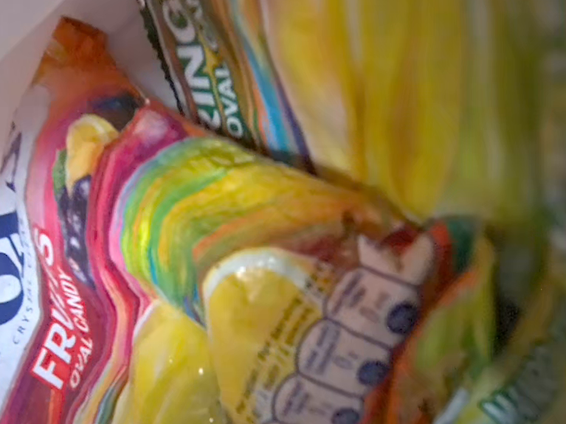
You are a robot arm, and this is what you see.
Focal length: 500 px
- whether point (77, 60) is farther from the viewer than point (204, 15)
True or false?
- true
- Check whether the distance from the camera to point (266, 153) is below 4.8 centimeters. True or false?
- false
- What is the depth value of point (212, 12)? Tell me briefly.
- Point (212, 12) is at a depth of 8.7 centimeters.
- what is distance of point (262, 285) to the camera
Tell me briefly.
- From the viewpoint of this photo, point (262, 285) is 7.2 centimeters away.
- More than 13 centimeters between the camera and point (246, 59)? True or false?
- false
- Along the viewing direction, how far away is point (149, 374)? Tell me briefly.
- Relative to the camera, point (149, 374) sits at a depth of 8.9 centimeters.
